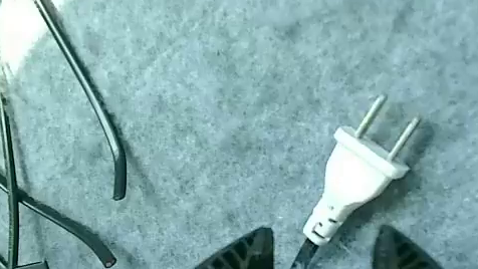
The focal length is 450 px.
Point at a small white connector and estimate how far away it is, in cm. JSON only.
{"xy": [361, 168], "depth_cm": 13.8}
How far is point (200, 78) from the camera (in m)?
0.175
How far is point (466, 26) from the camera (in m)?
0.131
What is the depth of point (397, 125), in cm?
14.2
